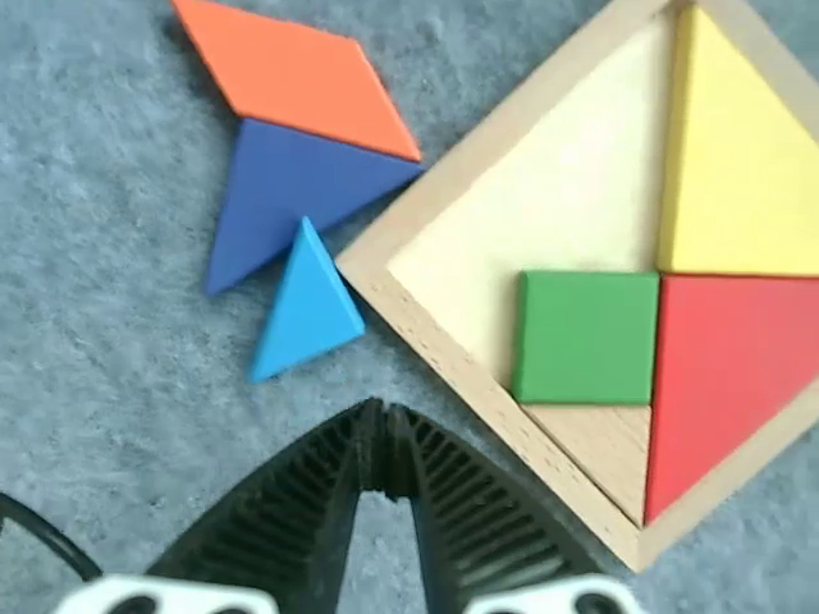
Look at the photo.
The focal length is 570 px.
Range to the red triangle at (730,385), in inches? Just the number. 6.0
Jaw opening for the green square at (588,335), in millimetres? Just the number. 36
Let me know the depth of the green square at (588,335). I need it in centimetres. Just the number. 15.0
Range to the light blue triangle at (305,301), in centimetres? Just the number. 14.9
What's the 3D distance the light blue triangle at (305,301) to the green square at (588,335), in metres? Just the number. 0.074
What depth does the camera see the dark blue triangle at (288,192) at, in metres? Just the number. 0.147
